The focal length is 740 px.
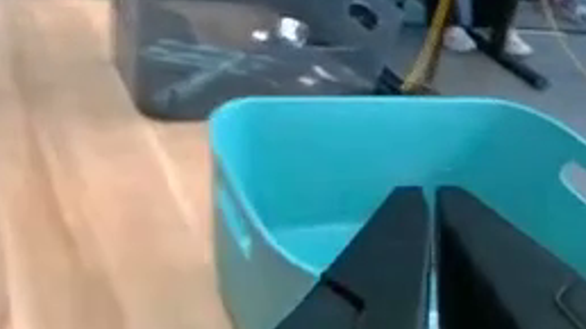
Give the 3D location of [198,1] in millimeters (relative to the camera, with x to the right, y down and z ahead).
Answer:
(-80, -143, 639)

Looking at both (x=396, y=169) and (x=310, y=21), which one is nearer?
(x=396, y=169)

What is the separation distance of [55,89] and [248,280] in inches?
10.82

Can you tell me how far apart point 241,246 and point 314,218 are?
0.355ft

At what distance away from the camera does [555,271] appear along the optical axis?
0.07m

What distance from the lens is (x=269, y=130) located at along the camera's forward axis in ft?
1.22

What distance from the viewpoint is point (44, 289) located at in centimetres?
34.6

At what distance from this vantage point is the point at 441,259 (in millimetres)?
87

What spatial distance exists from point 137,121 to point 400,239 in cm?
43.1

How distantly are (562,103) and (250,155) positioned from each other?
2923 millimetres

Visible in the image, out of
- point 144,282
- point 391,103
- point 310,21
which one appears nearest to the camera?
point 144,282

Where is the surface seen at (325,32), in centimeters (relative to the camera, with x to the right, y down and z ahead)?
(3.0, -11.6, 63.8)

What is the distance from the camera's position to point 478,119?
0.42 m

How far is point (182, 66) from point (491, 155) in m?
0.21

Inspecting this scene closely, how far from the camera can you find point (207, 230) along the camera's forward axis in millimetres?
405

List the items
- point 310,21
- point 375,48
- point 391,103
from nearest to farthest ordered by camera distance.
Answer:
1. point 391,103
2. point 375,48
3. point 310,21

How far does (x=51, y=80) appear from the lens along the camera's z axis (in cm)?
52.6

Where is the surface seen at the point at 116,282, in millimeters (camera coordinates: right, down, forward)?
(-80, 54, 358)

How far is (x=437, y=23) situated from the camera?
2846 millimetres

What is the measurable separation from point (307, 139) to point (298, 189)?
1.10 inches

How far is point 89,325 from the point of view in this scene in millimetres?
330

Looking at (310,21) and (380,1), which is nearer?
(380,1)

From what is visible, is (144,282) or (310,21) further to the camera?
(310,21)
